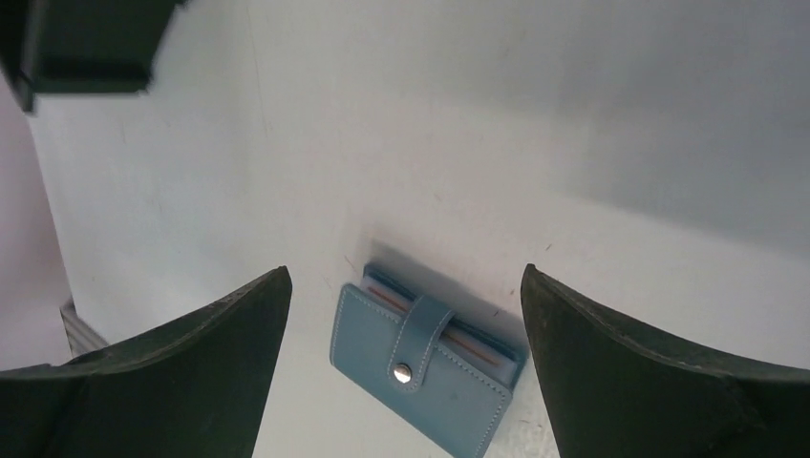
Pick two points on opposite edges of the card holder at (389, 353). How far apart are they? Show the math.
Real size: about 10.3 cm
Edges: (340, 298), (501, 418)
Size in pixels = sqrt((501 - 340)^2 + (418 - 298)^2) = 201 px
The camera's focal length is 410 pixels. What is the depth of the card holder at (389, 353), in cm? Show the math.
Distance = focal length * real size / size in pixels = 410 * 10.3 / 201 = 21.0 cm
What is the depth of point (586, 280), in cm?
17.9
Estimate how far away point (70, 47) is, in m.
0.26
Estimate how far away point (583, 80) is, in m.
0.16
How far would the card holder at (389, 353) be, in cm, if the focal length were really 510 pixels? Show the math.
Distance = focal length * real size / size in pixels = 510 * 10.3 / 201 = 26.1 cm
